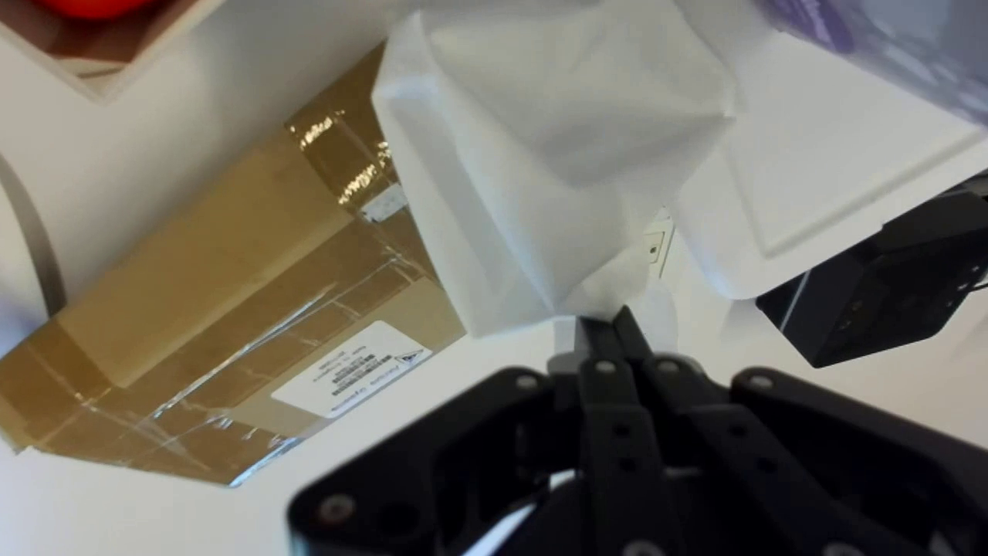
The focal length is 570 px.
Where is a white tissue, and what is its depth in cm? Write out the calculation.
Location: (553, 101)
Edges: (397, 167), (695, 167)
Size in the image = 695 - 397 = 298 px
Actual size ≈ 8.4 cm
Distance = focal length * actual size / size in the image = 570 * 8.4 / 298 = 16.1 cm
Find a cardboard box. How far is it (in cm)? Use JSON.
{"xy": [149, 383], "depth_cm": 26.2}
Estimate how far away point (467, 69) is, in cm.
15.5
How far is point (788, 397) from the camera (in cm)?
11.4
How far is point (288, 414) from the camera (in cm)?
31.6
